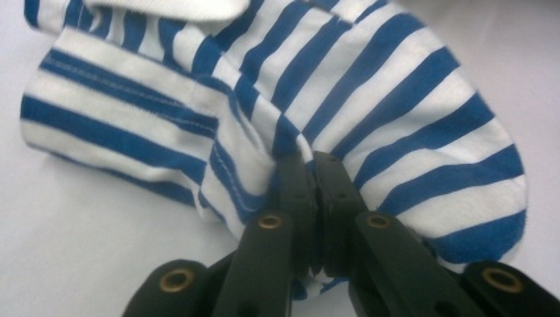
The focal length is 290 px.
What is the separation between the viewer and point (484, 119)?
0.097m

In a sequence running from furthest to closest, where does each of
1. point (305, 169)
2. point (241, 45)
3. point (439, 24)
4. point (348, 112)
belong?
point (439, 24) → point (241, 45) → point (348, 112) → point (305, 169)

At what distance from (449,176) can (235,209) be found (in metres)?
0.069

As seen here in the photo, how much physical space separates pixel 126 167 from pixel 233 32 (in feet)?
0.256

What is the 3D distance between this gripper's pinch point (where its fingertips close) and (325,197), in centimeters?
3.6

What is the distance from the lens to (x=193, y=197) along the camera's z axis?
0.107 m

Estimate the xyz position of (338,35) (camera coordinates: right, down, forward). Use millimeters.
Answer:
(25, -52, 121)

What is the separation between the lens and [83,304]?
0.349 feet

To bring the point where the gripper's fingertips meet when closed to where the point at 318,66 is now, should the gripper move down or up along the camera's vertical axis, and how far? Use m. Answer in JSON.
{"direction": "up", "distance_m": 0.047}

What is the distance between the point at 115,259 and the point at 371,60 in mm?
130

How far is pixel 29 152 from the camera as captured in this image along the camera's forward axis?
12.7 cm

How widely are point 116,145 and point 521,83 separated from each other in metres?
0.231

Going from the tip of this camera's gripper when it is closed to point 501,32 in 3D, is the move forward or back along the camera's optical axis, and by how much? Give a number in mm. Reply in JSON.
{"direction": "forward", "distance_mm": 86}

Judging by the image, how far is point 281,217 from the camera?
2.71 inches

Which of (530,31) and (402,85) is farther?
(530,31)

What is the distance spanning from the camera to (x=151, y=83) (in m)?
0.114

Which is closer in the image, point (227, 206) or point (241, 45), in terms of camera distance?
point (227, 206)

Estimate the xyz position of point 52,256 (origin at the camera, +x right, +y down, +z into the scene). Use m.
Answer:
(-0.090, 0.039, 0.112)

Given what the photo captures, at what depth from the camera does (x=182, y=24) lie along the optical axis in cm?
12.9

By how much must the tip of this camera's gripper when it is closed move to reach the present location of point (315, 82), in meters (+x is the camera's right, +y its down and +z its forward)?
(0.005, -0.040, 0.008)

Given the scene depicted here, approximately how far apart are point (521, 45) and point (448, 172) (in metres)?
0.175

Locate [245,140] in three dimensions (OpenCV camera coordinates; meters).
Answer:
(-0.012, -0.006, 0.096)

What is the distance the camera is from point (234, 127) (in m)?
0.098

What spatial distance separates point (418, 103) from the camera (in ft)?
0.336

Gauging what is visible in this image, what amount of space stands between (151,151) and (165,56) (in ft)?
0.153

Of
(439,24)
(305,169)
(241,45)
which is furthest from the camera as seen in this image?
(439,24)

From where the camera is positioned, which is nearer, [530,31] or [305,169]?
[305,169]
